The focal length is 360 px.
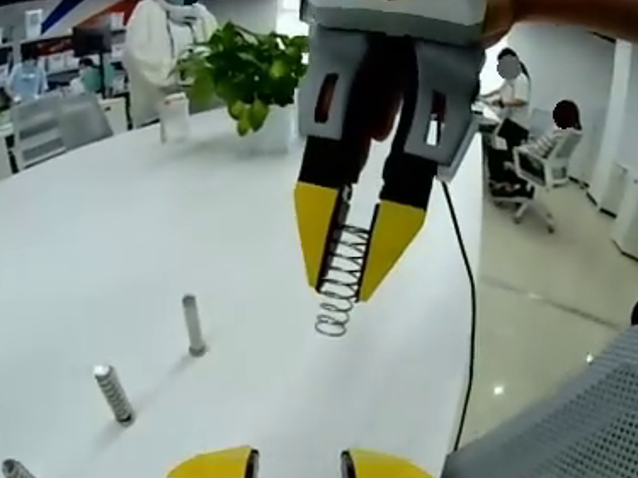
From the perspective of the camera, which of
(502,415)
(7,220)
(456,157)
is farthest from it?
(502,415)

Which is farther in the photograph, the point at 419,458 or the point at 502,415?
the point at 502,415

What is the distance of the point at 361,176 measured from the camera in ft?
2.465

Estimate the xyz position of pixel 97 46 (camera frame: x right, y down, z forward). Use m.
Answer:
(-2.337, -2.198, 2.982)

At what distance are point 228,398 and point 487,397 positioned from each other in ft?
4.290

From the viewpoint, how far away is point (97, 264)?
1.317ft

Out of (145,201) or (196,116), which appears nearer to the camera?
(145,201)

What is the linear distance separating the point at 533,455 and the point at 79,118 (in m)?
2.847

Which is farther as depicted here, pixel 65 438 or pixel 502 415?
pixel 502 415

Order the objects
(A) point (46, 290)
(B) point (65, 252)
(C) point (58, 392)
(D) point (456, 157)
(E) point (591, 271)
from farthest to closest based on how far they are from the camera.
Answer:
(E) point (591, 271) > (B) point (65, 252) > (A) point (46, 290) > (C) point (58, 392) > (D) point (456, 157)

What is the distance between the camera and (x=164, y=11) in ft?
4.078

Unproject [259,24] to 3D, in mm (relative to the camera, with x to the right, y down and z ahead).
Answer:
(-966, -3733, 5371)

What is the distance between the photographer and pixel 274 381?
273 millimetres

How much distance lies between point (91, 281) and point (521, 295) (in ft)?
6.842

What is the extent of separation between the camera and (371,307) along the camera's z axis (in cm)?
37.0

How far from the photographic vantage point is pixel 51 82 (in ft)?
12.214

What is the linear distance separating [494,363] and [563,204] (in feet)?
10.117

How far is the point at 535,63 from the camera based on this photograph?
3991 millimetres

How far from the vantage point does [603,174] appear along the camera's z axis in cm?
340.1

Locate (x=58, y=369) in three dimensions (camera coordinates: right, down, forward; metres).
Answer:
(-0.236, 0.111, 0.247)

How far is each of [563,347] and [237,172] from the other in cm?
172.9

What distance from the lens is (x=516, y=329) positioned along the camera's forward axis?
158.4 centimetres

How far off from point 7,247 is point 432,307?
2.095 ft
